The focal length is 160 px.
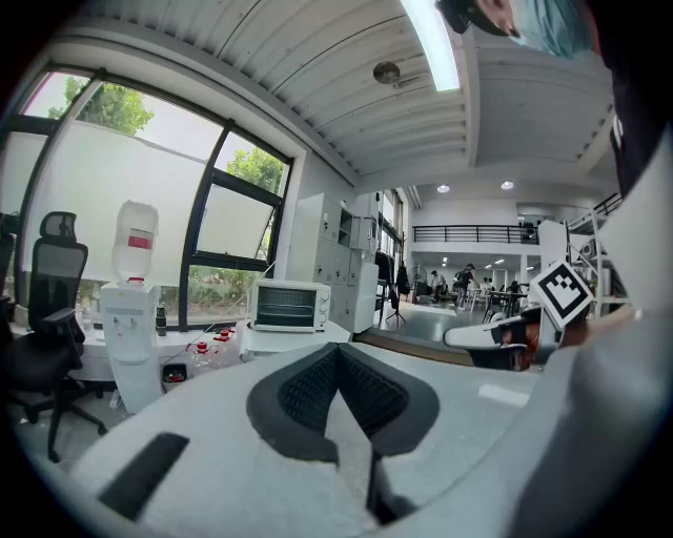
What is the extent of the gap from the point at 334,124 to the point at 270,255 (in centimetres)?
185.4

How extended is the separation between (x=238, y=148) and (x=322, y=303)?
1931mm

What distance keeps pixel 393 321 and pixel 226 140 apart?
372.2 centimetres

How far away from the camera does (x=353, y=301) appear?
80.61 inches

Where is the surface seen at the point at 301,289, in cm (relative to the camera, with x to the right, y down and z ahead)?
(-19.2, 13.0, 85.3)

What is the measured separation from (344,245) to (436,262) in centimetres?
617.9

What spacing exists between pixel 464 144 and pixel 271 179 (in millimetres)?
2548

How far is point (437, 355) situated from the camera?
62.61 inches

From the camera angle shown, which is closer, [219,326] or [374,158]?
[219,326]

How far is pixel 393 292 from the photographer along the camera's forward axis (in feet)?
8.865

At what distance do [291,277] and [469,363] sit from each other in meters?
2.249

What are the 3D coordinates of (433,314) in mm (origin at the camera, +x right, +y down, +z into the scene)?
(2463, 1242, 3560)

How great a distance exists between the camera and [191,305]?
3.949ft

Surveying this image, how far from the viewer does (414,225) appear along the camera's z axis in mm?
6853

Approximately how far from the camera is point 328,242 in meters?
1.582

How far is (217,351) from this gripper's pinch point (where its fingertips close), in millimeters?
1187

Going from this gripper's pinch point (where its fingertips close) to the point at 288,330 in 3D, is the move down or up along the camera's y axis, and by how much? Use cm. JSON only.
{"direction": "down", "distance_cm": 29.5}

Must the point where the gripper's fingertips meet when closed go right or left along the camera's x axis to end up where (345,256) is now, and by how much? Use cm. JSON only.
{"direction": "right", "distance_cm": 9.8}

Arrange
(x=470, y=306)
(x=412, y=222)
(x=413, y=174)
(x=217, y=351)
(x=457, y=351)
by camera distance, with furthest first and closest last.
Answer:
(x=412, y=222) → (x=470, y=306) → (x=413, y=174) → (x=457, y=351) → (x=217, y=351)

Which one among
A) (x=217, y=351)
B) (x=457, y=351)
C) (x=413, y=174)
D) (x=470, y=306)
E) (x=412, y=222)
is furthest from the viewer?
(x=412, y=222)

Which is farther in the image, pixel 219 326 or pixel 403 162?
pixel 403 162

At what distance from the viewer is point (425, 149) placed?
1.779m

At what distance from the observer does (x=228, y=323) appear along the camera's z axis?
4.671 ft

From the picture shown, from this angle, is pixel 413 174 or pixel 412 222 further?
pixel 412 222

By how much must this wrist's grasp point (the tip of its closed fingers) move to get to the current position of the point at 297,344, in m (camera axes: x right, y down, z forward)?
(-0.191, 0.313, 0.574)

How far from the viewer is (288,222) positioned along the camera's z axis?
5.785 ft

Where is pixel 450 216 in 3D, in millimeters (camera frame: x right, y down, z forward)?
(4969, -2130, 5888)
